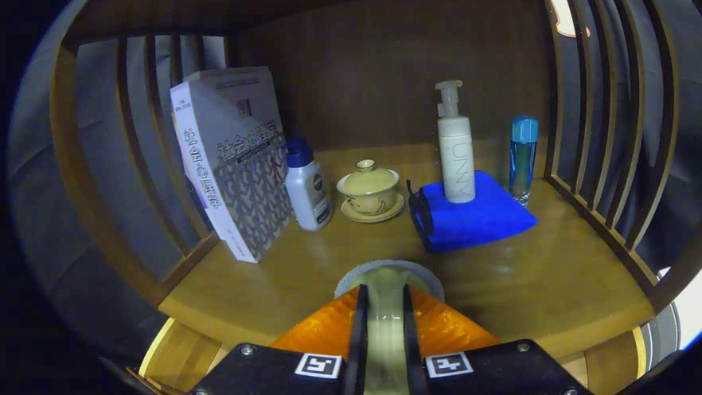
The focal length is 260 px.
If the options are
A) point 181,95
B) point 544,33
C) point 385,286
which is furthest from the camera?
point 544,33

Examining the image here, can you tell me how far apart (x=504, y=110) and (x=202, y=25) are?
495 mm

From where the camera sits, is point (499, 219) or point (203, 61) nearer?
point (499, 219)

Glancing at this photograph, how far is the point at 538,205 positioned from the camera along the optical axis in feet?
0.99

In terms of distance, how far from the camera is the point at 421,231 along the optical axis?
298 millimetres

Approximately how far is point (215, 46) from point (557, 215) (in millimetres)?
605

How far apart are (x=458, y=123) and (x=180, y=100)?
1.049 feet

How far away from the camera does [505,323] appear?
0.16 meters

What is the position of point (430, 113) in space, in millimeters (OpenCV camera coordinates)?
(118, -146, 364)

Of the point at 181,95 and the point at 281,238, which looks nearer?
the point at 181,95

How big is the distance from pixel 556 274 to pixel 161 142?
0.48 meters

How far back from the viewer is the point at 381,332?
108mm

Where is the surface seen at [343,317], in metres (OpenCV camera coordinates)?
(-0.005, 0.065, 0.111)

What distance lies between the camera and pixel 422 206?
0.33m

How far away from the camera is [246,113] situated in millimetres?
288

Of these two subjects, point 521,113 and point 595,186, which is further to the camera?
point 521,113

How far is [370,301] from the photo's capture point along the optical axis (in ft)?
0.43

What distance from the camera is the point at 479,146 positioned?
1.224 feet

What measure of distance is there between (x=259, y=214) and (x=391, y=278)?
0.723ft

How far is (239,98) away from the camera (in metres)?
0.27

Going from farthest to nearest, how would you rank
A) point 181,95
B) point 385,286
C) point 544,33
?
point 544,33 > point 181,95 > point 385,286

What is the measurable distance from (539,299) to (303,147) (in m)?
0.32

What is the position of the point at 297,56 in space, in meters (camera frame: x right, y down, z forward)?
(-0.095, -0.255, 0.358)
